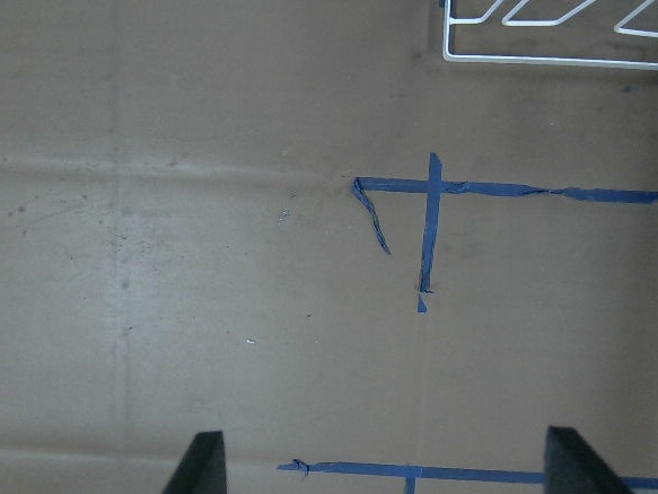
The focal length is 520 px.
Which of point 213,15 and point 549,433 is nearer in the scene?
point 549,433

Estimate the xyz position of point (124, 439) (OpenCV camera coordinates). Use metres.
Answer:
(-0.174, 0.164, 0.450)

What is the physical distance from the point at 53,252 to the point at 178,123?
0.484 feet

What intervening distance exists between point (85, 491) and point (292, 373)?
212 mm

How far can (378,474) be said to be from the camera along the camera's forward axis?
0.445 m

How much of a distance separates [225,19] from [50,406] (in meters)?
0.350

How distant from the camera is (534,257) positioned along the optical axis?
418mm

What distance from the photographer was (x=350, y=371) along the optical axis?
435 mm

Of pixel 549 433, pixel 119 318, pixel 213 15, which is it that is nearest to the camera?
pixel 549 433

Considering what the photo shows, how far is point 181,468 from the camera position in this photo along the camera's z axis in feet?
0.409

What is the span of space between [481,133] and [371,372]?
212 millimetres

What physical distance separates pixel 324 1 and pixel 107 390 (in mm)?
361

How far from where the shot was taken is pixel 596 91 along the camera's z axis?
1.315ft

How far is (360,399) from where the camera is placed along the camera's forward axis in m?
0.438

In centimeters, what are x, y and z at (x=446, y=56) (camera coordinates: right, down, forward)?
(8.9, -14.5, 39.9)

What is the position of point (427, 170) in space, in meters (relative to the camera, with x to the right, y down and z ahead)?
(0.077, -0.060, 0.413)

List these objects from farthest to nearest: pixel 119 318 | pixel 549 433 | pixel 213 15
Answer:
pixel 119 318
pixel 213 15
pixel 549 433

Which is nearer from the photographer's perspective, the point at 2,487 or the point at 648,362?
the point at 648,362

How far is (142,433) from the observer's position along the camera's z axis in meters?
0.449

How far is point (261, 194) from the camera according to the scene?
1.380 ft

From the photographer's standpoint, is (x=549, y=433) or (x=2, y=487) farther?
(x=2, y=487)

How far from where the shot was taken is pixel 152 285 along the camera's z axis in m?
0.433

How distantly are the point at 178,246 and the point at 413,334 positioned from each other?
20.4 centimetres
